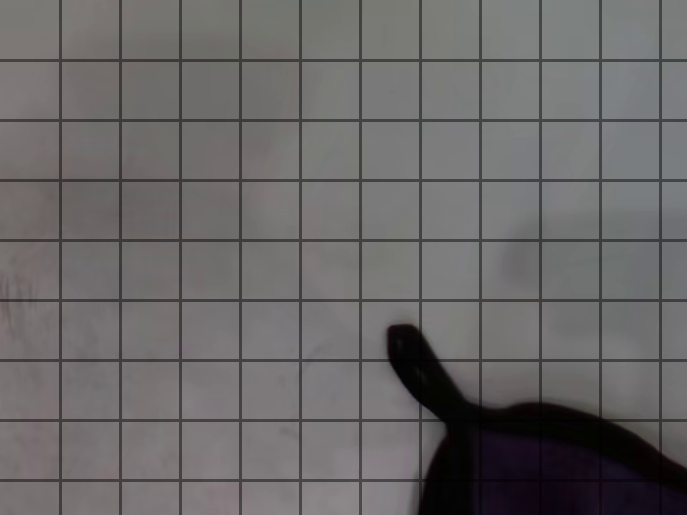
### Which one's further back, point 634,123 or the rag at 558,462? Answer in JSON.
{"answer": "point 634,123"}

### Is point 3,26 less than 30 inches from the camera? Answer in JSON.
{"answer": true}

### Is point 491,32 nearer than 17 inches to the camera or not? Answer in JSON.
{"answer": true}

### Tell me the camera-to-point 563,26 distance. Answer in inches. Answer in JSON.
{"answer_in": 12.0}

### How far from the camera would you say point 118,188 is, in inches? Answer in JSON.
{"answer_in": 11.1}

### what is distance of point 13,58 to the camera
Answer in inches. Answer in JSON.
{"answer_in": 11.8}

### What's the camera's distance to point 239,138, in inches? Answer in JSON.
{"answer_in": 11.4}

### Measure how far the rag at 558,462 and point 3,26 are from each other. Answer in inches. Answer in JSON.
{"answer_in": 12.2}

